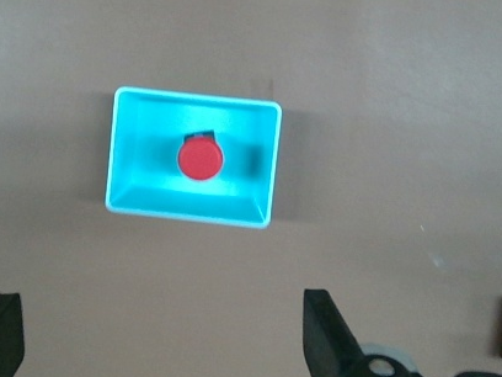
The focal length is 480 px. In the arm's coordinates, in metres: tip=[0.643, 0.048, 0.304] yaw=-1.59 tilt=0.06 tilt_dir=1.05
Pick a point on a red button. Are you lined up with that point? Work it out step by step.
Red button: at (201, 159)
Going straight down, the gripper lands at: (199, 177)
Gap right in the image ≈ 0.002 m
Gap up in the image ≈ 0.015 m
Image right, in the arm's axes = (cos(yaw), sin(yaw)) = (cos(-1.59), sin(-1.59)) = (-0.019, -1.000)
Image up, in the arm's axes = (-sin(yaw), cos(yaw)) = (1.000, -0.019)
Move = gap right · image right + gap up · image up = 0.002 · (-0.019, -1.000) + 0.015 · (1.000, -0.019) = (0.015, -0.002) m
New position = tip + move = (0.643, 0.048) + (0.015, -0.002) = (0.658, 0.046) m
Distance to move = √(0.015² + (-0.002)²) = 0.015 m
Lined up (within 0.02 m)? 0.015 < 0.02, so yes
